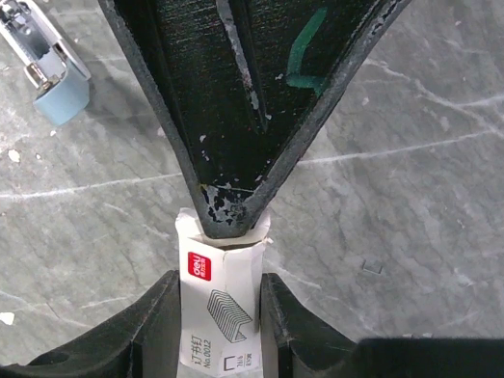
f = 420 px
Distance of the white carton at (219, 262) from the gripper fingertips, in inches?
Approx. 1.1 in

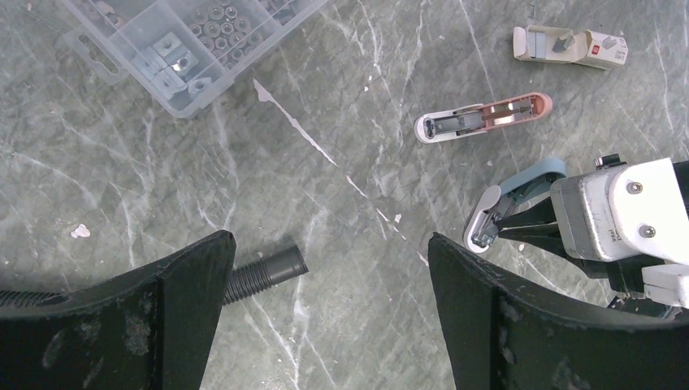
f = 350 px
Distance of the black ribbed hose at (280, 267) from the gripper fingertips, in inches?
Approx. 5.7 in

